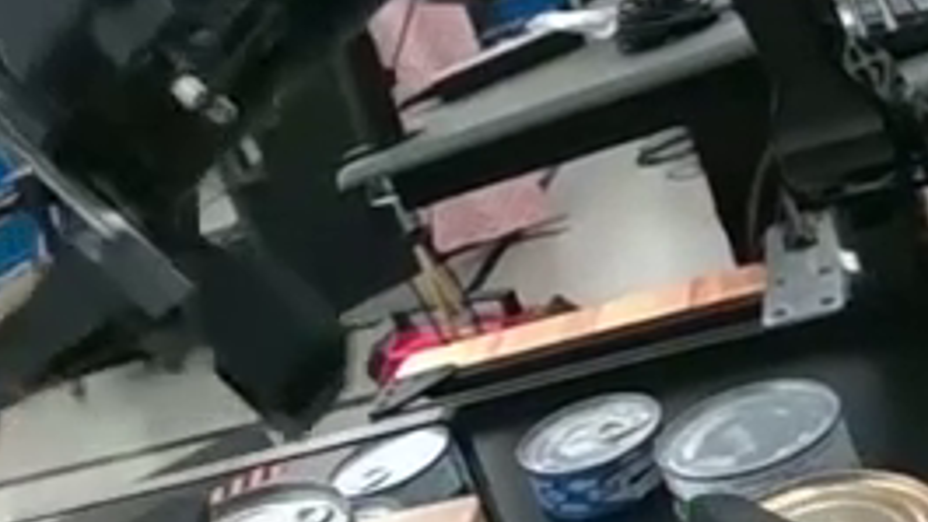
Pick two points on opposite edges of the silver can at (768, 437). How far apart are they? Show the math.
True span ~ 8.0 cm
Edges: (664, 470), (841, 414)
Span in pixels = sqrt((841 - 664)**2 + (470 - 414)**2) = 186 px
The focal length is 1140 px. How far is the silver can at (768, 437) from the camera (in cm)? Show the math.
Distance = focal length * true span / span in pixels = 1140 * 8.0 / 186 = 49.0 cm
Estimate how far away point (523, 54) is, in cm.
129.1
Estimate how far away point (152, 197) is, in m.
0.276
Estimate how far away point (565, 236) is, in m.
3.618
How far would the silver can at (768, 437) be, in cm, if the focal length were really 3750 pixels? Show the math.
Distance = focal length * true span / span in pixels = 3750 * 8.0 / 186 = 161.3 cm
